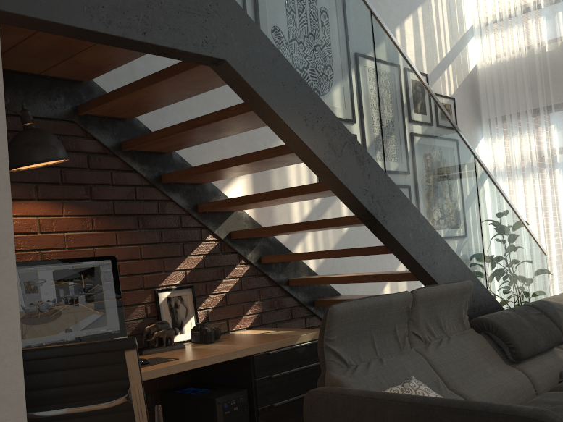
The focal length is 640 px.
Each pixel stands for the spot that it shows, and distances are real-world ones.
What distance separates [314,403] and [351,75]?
164 cm

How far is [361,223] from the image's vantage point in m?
3.40

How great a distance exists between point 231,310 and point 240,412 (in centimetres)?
90

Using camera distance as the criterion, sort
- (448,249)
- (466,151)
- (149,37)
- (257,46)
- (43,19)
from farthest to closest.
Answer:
(466,151), (448,249), (257,46), (149,37), (43,19)

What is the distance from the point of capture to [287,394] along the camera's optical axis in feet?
11.4

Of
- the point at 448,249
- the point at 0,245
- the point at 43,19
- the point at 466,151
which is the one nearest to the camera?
the point at 0,245

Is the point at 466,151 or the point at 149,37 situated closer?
the point at 149,37

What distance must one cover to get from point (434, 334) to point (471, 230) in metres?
1.01

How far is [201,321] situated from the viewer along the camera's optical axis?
3.87 meters

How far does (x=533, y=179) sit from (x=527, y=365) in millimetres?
3428

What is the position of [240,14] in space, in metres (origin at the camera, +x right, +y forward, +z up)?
(-0.17, 2.68, 0.81)

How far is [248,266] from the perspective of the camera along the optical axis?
4.21 metres

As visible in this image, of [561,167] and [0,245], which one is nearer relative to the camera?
[0,245]

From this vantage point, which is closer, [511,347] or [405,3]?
[511,347]

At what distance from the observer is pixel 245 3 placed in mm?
2767

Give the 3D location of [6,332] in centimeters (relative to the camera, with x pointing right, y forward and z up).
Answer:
(-72, 168, -32)

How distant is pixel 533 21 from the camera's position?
6.37m

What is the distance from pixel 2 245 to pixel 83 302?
1.51 metres

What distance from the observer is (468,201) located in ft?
13.3

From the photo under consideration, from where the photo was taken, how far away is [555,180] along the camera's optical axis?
20.8ft

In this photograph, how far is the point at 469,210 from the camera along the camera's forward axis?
4052 millimetres

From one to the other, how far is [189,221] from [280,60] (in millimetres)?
1403

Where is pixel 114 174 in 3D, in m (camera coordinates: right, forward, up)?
(-0.91, 3.56, 0.20)
